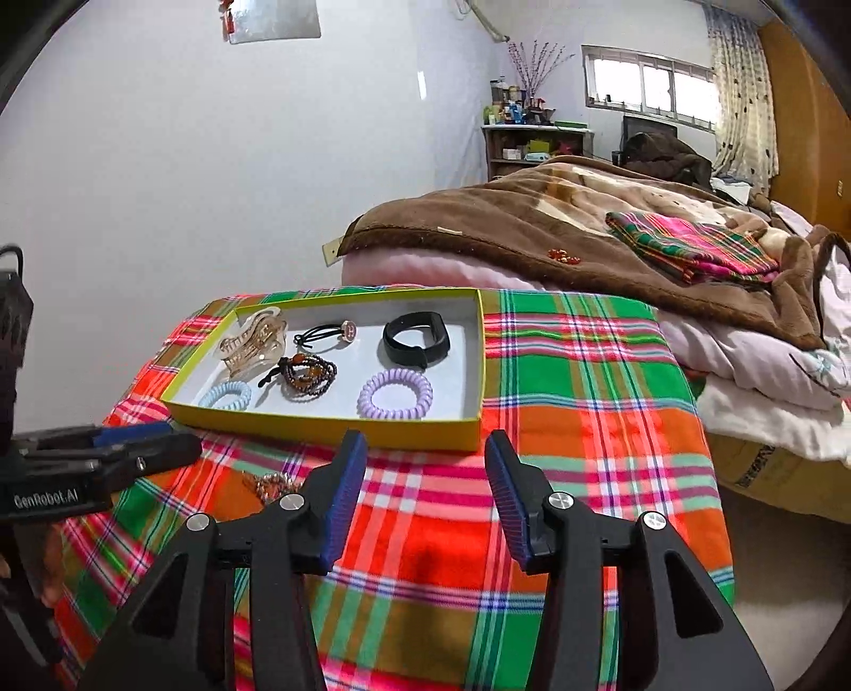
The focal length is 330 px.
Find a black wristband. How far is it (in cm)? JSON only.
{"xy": [412, 356], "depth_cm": 25.4}
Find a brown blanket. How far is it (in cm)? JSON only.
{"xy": [506, 221], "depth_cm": 50.7}
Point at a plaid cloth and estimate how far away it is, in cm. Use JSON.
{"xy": [426, 600], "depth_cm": 12.9}
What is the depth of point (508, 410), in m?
0.217
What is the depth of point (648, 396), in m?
0.203
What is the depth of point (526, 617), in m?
0.113
